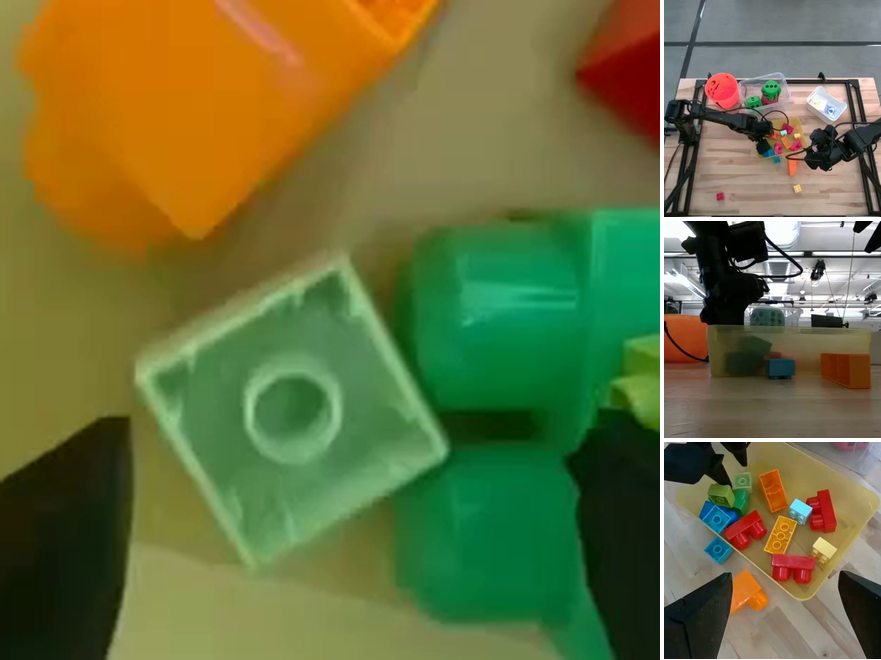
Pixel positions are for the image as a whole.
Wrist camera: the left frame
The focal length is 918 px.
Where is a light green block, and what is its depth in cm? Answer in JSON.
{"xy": [288, 410], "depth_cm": 12.3}
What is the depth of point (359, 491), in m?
0.125
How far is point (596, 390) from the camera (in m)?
0.118
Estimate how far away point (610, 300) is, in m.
0.117
